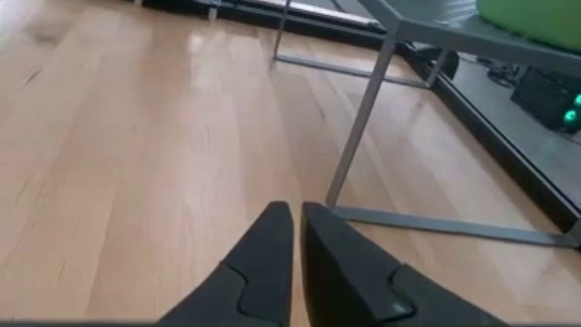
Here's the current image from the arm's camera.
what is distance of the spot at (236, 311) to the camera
The spot at (236, 311) sits about 0.060m away.

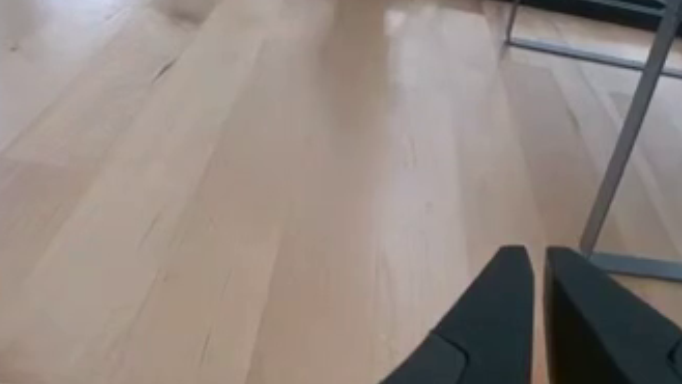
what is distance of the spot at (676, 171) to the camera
The spot at (676, 171) sits about 0.475m away.

